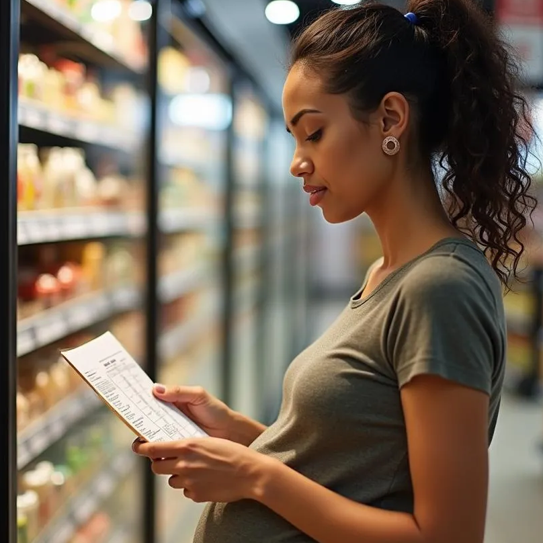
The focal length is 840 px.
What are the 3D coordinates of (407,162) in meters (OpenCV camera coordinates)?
(0.21, -0.17, 1.33)

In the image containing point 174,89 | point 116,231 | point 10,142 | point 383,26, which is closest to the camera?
point 383,26

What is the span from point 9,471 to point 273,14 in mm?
4877

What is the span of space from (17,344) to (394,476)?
2.90ft

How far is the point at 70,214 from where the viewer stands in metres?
2.60

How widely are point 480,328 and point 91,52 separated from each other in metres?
2.13

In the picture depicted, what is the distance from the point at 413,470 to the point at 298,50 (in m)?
0.70

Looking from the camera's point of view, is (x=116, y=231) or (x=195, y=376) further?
(x=195, y=376)

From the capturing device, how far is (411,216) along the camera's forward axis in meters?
1.34

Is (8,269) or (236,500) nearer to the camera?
(236,500)

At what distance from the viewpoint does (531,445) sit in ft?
21.3

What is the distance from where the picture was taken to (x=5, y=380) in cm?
161

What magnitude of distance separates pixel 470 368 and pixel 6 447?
0.93 metres

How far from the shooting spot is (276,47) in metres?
4.96

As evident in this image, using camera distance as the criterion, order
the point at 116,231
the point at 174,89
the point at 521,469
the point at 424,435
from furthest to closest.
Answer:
the point at 521,469
the point at 174,89
the point at 116,231
the point at 424,435

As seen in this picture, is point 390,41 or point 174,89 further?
point 174,89

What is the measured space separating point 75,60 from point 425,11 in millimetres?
1860

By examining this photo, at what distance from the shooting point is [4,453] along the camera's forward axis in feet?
5.26

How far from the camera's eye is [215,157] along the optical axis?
4866mm

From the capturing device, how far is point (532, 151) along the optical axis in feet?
5.32

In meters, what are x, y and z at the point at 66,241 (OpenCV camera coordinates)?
(-0.73, -0.11, 3.03)

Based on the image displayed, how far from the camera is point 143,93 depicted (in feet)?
9.35

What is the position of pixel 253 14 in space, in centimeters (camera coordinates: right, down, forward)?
(-8, -118, 391)
